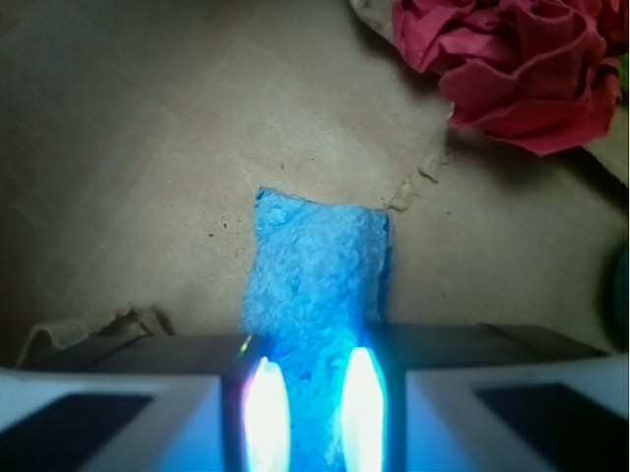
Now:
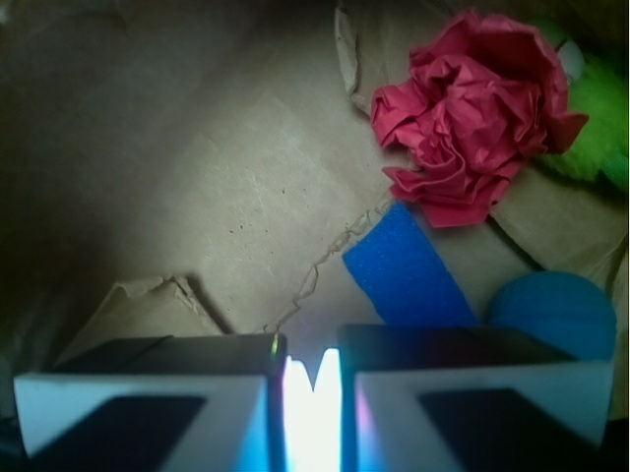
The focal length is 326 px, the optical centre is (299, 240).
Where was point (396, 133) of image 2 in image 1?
[441, 42]
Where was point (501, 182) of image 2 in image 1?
[609, 78]
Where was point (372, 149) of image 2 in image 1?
[397, 94]
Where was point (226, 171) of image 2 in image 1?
[194, 149]
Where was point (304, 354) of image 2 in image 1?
hidden
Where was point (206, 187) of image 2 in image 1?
[165, 175]
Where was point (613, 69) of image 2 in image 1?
out of view
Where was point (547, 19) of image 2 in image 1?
out of view
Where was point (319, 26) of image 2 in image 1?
out of view
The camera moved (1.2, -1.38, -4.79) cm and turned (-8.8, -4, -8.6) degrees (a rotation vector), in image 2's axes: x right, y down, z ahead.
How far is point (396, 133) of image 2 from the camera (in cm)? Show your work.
In image 1: (441, 42)
Lens distortion: too large to triangulate
Depth by eye: about 11.0 cm
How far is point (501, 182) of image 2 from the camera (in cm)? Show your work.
In image 1: (609, 78)
Lens distortion: too large to triangulate
Depth by eye: about 9.6 cm
